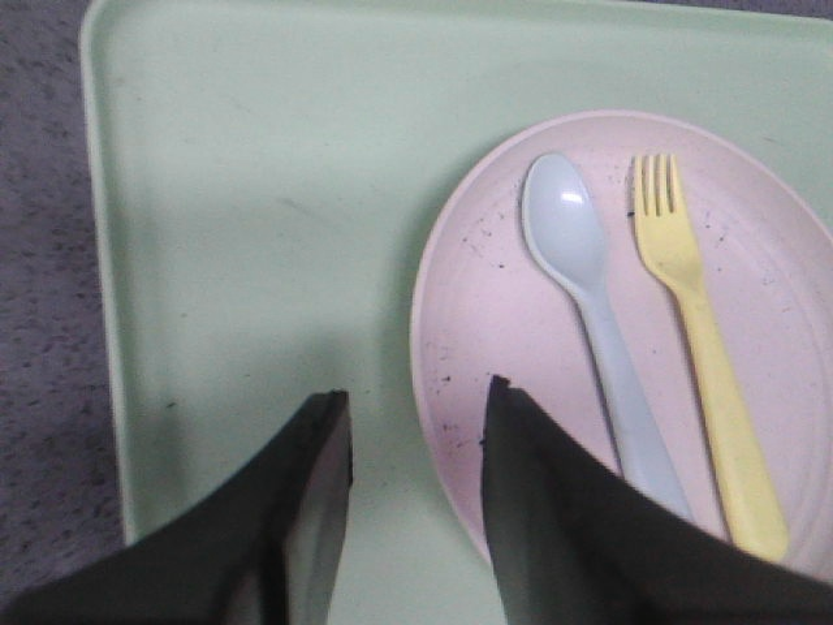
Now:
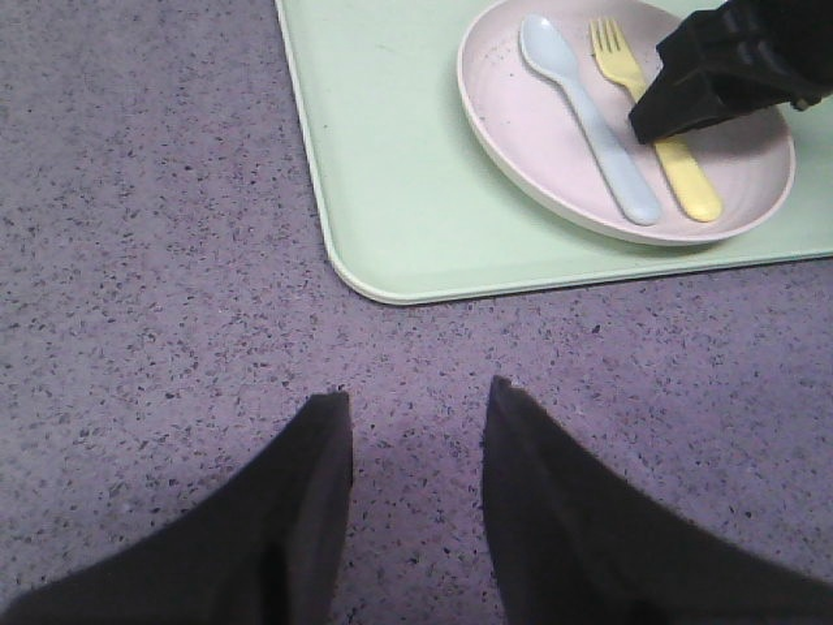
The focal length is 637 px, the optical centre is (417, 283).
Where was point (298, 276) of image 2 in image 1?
out of view
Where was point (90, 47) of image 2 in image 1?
out of view
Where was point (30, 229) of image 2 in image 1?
out of view
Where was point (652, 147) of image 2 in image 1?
[700, 417]
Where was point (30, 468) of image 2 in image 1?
out of view
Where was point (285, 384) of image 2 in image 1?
out of view
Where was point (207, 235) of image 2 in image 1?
out of view
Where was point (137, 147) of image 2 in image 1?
out of view
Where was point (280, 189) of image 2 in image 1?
hidden
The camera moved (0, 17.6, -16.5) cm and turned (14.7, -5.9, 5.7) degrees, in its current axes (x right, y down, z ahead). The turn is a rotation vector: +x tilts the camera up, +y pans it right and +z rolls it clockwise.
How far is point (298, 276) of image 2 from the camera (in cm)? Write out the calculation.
Same point in image 1: out of view, so can't triangulate
Depth by eye: about 29.2 cm
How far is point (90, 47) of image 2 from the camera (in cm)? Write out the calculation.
Same point in image 1: out of view, so can't triangulate
Depth by eye: about 34.3 cm
